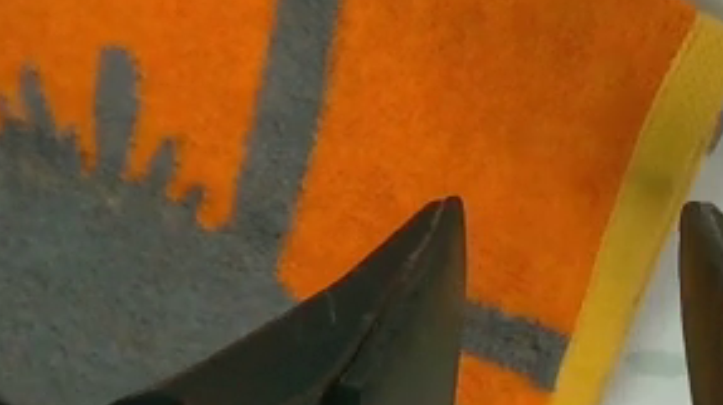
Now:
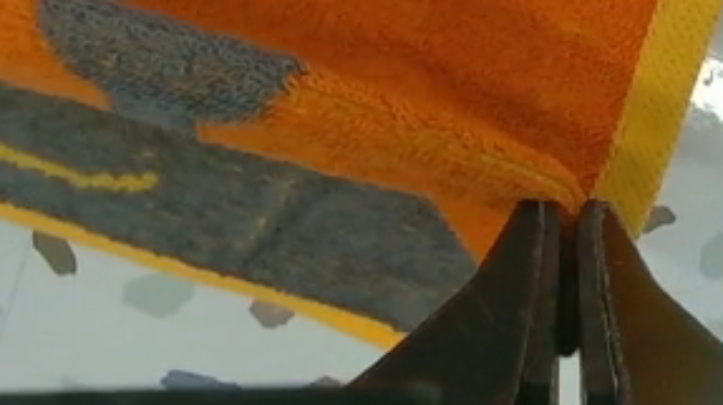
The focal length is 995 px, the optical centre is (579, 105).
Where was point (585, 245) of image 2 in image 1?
on the gripper
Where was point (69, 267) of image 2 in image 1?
out of view
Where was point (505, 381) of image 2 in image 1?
on the gripper
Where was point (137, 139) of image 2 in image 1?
out of view
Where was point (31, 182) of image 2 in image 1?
out of view
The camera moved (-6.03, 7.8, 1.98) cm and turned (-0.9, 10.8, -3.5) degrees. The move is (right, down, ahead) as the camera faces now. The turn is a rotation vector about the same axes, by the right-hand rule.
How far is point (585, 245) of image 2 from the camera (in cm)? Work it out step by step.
Same point in image 1: it moves with the camera, so can't triangulate
Depth ≈ 12.6 cm
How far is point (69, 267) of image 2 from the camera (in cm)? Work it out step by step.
Same point in image 1: out of view, so can't triangulate
Depth ≈ 22.8 cm
